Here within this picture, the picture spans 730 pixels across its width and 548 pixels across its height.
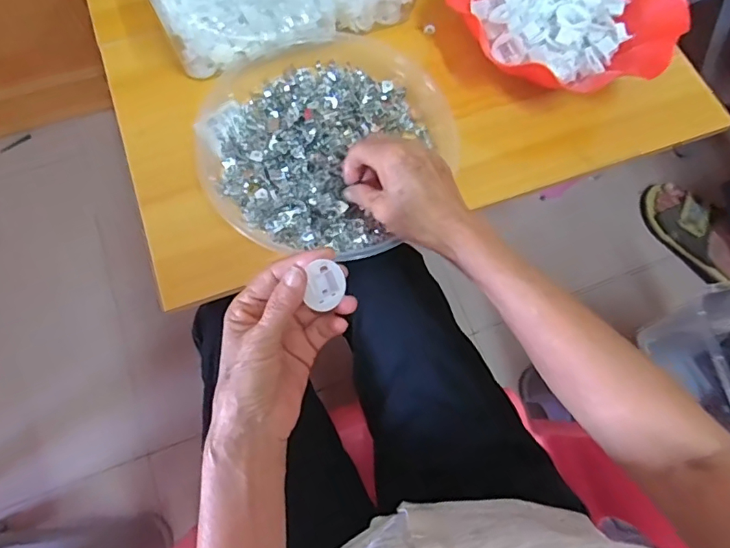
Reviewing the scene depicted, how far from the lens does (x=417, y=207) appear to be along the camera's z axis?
15.48 inches

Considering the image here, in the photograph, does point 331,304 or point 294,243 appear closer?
point 331,304

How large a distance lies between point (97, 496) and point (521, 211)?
96.9 cm

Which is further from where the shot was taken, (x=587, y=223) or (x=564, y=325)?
(x=587, y=223)

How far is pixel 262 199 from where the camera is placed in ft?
1.497

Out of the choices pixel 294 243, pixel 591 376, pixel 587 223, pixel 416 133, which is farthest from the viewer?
pixel 587 223

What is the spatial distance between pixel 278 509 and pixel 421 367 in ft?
0.732

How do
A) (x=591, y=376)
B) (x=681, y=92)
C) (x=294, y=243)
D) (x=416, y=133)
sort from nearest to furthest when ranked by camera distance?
(x=591, y=376) < (x=294, y=243) < (x=416, y=133) < (x=681, y=92)

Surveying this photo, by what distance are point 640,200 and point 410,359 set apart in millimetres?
813

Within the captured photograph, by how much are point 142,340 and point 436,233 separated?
725mm

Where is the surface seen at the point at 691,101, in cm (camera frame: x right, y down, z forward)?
(34.9, -18.8, 57.3)

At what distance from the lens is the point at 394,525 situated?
43.1 cm

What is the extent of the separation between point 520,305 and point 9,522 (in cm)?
84.2

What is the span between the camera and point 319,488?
0.515 metres

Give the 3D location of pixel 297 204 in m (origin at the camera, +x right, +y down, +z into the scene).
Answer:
(-0.062, -0.064, 0.457)

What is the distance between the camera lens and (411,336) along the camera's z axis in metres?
0.523

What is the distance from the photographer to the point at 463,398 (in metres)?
0.516

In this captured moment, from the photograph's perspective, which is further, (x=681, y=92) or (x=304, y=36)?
(x=681, y=92)

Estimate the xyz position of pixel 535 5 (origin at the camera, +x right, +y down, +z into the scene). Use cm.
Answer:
(17.0, -27.1, 51.2)

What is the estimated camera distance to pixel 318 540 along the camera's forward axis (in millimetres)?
497

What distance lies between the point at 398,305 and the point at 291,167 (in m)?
0.173

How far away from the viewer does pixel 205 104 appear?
1.601 feet

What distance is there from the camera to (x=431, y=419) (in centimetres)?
51.6
